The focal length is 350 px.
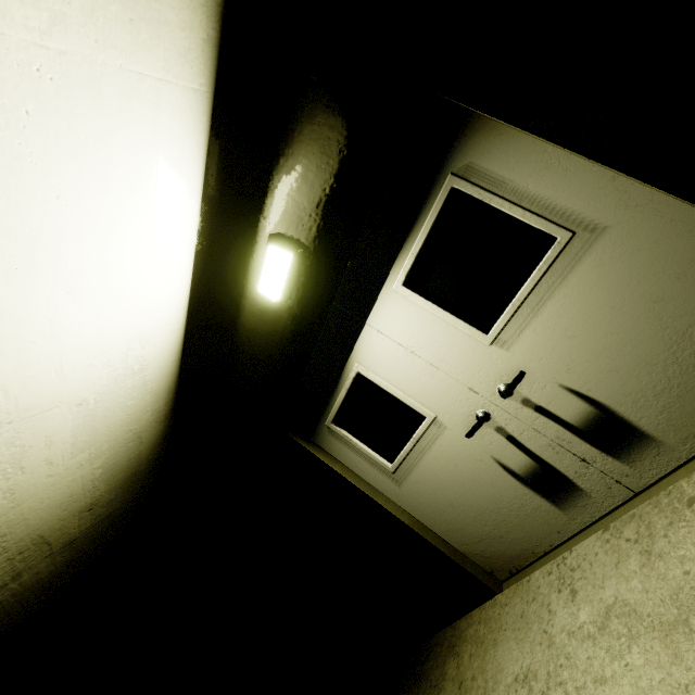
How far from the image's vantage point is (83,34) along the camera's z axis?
1.46m

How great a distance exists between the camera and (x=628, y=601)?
6.17 ft

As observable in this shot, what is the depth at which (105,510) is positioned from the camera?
361 cm

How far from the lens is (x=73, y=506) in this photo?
10.2 ft

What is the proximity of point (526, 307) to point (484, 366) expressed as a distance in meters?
0.49

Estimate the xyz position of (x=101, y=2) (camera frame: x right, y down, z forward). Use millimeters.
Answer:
(-1026, -1438, 1449)

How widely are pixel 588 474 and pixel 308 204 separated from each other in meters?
2.70

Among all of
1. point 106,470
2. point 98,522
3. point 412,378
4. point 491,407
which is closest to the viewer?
point 491,407

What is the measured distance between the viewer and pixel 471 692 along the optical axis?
2584 millimetres

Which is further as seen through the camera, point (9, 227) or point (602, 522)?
point (602, 522)

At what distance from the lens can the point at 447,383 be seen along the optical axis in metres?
2.63

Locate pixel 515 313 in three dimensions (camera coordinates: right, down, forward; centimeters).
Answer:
(107, -22, 222)

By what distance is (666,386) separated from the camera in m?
2.00

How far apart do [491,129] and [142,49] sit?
5.94 ft

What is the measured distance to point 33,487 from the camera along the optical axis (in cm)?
260

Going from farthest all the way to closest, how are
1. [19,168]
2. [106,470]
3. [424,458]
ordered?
[106,470] → [424,458] → [19,168]

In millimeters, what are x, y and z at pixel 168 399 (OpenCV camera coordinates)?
(-1772, 512, 3447)

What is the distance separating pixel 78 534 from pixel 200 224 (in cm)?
329

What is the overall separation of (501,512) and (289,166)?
312 centimetres

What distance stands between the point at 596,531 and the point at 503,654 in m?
1.12

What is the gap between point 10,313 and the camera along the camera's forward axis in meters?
1.81

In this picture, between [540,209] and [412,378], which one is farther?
[412,378]
